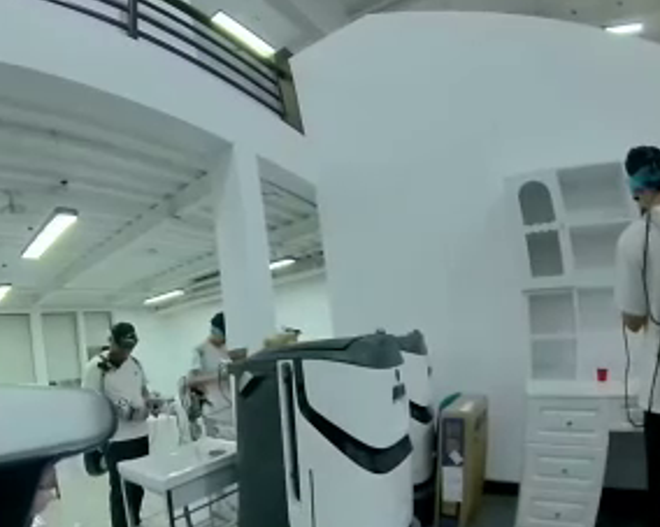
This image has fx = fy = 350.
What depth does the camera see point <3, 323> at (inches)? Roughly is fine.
163 in
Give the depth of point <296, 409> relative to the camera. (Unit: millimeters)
1202 mm
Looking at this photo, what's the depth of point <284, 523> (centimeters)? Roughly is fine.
111 cm
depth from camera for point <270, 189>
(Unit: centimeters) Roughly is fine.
339 cm
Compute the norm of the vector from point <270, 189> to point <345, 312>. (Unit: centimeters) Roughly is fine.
143 cm
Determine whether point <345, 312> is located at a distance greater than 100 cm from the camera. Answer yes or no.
yes
